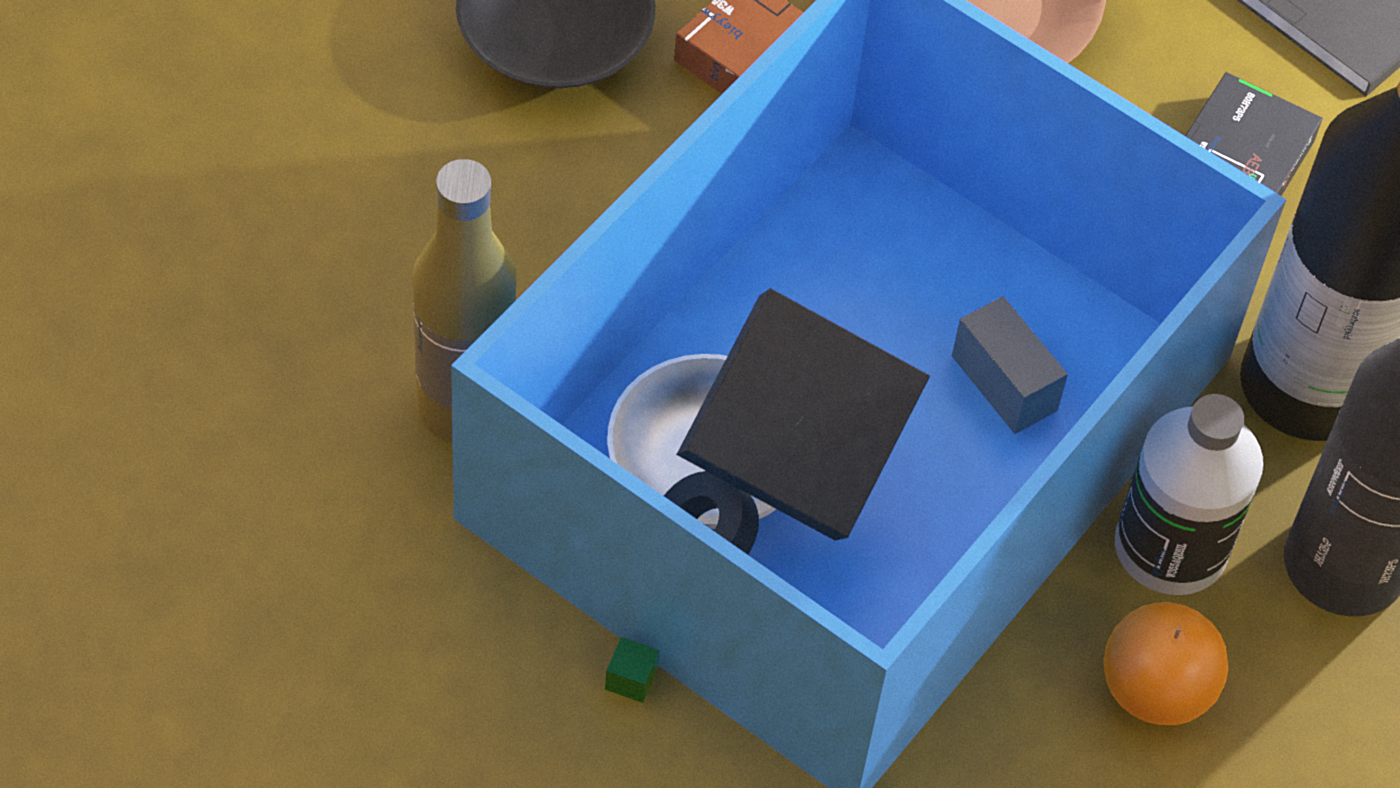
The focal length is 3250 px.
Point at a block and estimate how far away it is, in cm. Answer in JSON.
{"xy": [632, 669], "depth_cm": 187.8}
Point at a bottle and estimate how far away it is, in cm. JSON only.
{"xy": [456, 287], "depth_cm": 185.0}
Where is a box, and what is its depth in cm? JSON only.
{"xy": [1255, 131], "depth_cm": 210.9}
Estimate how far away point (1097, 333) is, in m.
2.047
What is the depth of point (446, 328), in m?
1.875
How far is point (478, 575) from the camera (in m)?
1.932
